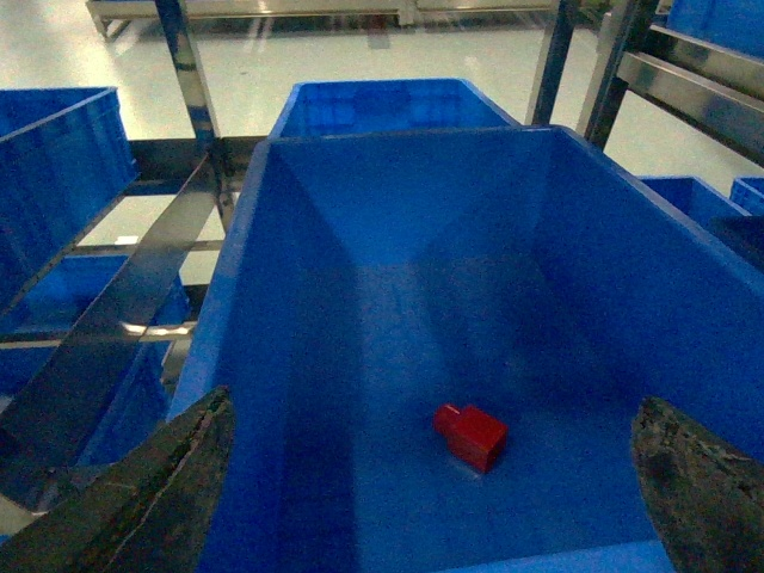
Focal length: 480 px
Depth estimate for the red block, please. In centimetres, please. Somewhere near 37.2 cm.
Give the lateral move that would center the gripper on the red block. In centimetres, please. Maybe 5.7 cm to the right.
